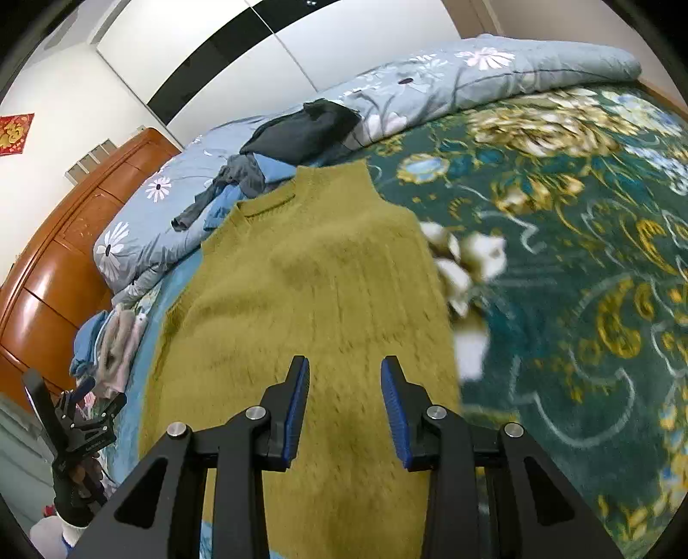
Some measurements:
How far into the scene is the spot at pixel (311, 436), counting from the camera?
16.4cm.
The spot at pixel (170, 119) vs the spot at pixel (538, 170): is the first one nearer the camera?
No.
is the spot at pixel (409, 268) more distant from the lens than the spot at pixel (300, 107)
No.
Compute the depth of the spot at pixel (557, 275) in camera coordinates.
14.5cm.
